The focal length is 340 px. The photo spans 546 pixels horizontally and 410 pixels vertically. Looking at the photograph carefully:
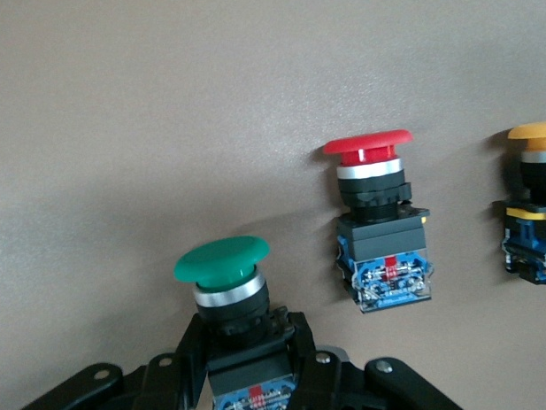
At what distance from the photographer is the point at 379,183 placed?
0.468ft

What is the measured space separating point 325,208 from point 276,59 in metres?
0.075

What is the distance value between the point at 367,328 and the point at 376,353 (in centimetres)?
1.5

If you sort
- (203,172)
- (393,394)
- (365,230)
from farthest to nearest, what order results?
1. (203,172)
2. (365,230)
3. (393,394)

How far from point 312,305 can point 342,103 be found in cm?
10.3

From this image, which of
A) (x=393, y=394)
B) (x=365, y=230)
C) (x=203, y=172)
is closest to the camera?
(x=393, y=394)

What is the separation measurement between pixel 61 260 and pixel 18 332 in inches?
1.66

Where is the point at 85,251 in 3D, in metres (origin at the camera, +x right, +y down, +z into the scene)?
(-0.091, 0.022, 0.165)

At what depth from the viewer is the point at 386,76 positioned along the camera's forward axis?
167 mm

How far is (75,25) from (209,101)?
2.71 inches

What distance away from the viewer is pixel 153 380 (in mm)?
104

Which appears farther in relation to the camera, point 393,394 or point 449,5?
point 449,5

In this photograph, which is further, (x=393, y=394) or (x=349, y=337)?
(x=349, y=337)

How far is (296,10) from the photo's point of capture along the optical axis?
16.1 cm

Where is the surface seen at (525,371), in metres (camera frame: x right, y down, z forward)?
(0.140, 0.092, 0.189)

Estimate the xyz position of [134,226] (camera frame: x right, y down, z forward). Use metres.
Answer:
(-0.067, 0.010, 0.165)

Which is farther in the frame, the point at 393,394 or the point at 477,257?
the point at 477,257

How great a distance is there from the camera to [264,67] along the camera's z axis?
0.163 meters

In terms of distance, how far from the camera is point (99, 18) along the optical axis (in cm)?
15.5

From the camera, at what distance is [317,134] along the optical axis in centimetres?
16.8

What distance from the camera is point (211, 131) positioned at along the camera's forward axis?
0.537 ft

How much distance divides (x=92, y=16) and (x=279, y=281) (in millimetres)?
153

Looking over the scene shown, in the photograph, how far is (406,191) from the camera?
146mm
